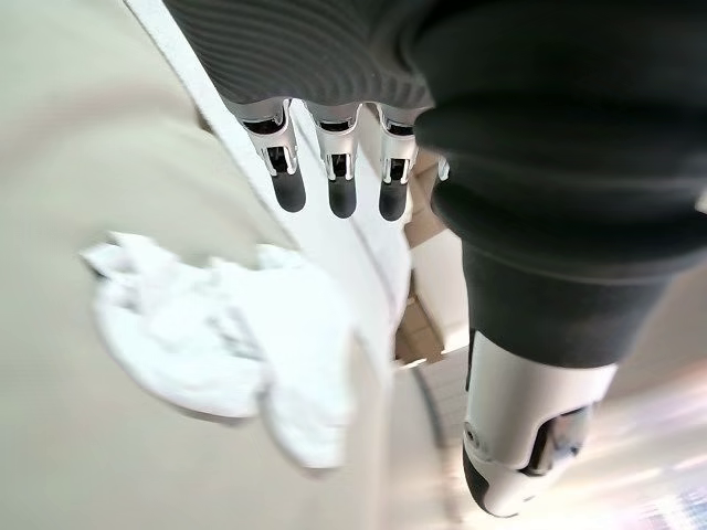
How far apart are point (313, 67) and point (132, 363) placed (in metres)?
0.235

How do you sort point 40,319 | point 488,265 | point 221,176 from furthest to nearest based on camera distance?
point 221,176 → point 40,319 → point 488,265

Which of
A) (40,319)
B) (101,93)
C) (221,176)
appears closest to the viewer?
(40,319)

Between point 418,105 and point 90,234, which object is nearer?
point 418,105

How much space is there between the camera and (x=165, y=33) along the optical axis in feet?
1.475

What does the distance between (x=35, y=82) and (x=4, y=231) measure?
0.438 ft

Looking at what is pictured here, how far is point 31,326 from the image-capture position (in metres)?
0.190

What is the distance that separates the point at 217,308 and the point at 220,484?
140 millimetres

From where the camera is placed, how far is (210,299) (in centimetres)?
31.0

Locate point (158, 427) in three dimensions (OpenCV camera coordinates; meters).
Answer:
(-0.133, 0.094, 0.227)

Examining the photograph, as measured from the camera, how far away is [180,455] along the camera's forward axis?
23.2 centimetres

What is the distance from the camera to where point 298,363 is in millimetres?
360

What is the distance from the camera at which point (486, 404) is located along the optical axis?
3.11 inches

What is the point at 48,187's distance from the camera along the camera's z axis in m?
0.228

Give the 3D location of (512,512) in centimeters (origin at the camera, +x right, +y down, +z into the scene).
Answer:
(4.2, 6.3, 9.5)

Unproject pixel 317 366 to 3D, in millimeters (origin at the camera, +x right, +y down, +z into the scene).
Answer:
(-49, 91, 384)

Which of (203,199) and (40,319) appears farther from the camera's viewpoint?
(203,199)

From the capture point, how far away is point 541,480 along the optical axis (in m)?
0.086

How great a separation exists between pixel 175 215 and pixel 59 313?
0.140 metres

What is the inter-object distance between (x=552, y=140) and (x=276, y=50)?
0.054 metres

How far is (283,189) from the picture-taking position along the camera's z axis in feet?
0.514

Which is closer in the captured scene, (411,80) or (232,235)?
(411,80)

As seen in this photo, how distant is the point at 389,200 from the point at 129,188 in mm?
241
